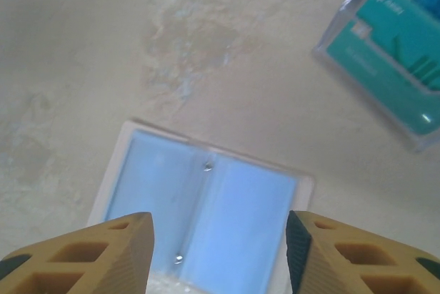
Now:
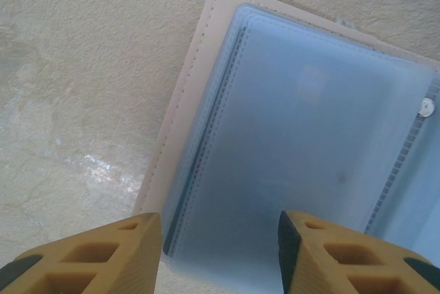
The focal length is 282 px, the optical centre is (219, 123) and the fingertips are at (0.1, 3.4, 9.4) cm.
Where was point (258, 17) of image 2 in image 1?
[140, 134]
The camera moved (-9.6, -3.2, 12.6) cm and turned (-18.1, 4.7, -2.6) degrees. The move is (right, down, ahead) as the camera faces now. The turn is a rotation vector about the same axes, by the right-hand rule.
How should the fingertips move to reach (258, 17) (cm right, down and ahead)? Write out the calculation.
In image 1: (140, 134)
Lens distortion: small
Corrected for the turn = (140, 134) rotated by (18.1, -4.7, 2.6) degrees = (112, 37)
Parallax in x = 112 - 258 = -146 px
Pixels from centre = 112 - 219 = -107 px
Depth = (focal length * move right - pixels from centre * move ahead) / parallax = (282 * (-9.6) - (-107) * 12.6) / (-146) = (-2707.2 - (-1348.2)) / (-146) = -1359 / (-146) = 9.3 cm
Right of the camera = (x - centre x) * depth / focal length = (258 - 219) * 9.3 / 282 = 1.3 cm
Down from the camera = (y - centre y) * depth / focal length = (17 - 123) * 9.3 / 282 = -3.5 cm
From the fingertips = (right, down, depth) - fingertips = (1.3, -3.5, 9.3) - (0.1, 3.4, 9.4) = (1.2, -6.9, -0.1) cm
Between the fingers? no
